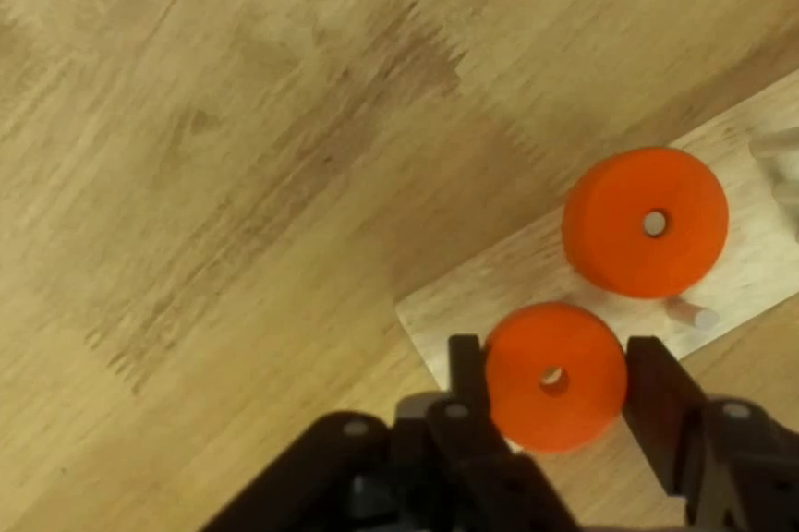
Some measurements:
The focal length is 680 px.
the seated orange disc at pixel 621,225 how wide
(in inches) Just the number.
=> 1.5
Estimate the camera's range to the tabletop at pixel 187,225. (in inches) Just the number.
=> 7.6
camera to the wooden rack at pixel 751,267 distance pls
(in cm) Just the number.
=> 19.3
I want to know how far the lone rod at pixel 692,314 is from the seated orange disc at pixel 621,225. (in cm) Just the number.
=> 3.8
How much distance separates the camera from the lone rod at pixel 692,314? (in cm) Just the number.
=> 18.0
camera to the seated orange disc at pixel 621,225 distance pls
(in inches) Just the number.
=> 6.3
